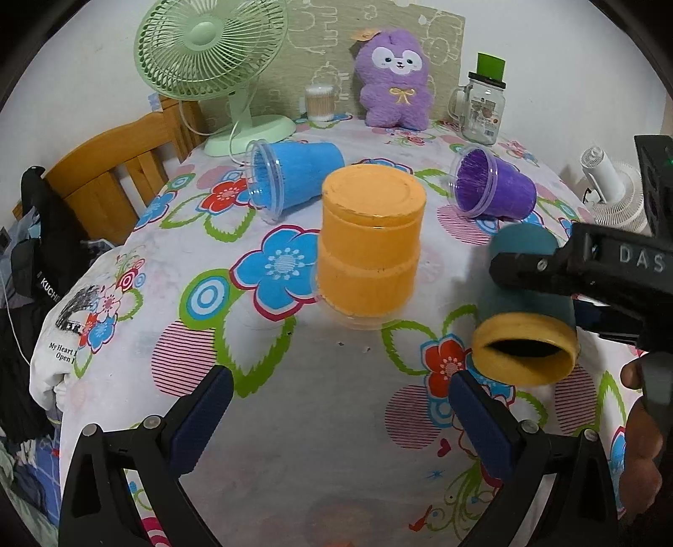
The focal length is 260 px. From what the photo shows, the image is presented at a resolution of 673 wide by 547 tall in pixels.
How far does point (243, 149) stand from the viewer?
0.349m

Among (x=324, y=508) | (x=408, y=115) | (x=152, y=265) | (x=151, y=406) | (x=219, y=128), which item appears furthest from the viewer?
(x=219, y=128)

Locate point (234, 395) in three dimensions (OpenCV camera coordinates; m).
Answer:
(-0.063, 0.062, 0.139)

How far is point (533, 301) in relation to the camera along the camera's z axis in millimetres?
111

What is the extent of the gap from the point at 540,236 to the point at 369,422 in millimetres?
164

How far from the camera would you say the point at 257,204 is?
0.244 meters

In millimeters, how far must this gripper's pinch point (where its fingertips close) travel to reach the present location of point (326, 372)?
23

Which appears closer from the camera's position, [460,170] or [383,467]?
[383,467]

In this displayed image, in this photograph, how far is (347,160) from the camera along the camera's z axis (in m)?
0.308

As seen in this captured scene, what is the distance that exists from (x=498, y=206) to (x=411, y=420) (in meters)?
0.200

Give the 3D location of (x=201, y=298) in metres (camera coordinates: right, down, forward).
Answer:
(-0.108, 0.003, 0.183)

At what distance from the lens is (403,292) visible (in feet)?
0.503

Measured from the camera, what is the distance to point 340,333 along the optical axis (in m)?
0.163

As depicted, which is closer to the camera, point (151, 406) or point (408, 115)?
point (151, 406)

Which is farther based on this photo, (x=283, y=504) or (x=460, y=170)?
(x=460, y=170)

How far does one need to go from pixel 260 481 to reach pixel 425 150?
16.81 inches

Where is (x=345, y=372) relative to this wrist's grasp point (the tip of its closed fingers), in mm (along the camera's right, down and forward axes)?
(5, 12, 18)

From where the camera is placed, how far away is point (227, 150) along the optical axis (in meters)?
0.348

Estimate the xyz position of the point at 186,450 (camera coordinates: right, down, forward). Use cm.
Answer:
(-5.0, 5.2, 6.3)

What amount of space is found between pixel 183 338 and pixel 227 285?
0.054 metres

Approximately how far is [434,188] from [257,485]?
1.029 feet

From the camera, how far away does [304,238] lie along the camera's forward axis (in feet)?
0.711

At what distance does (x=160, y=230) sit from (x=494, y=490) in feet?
1.251

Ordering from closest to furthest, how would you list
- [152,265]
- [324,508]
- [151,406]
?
[324,508], [151,406], [152,265]

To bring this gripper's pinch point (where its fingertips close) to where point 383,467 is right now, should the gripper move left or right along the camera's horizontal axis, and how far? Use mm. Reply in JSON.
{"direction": "right", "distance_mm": 24}

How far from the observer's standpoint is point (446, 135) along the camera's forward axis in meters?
0.387

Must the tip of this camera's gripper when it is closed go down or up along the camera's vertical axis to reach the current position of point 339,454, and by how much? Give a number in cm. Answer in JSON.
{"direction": "down", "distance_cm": 5.1}
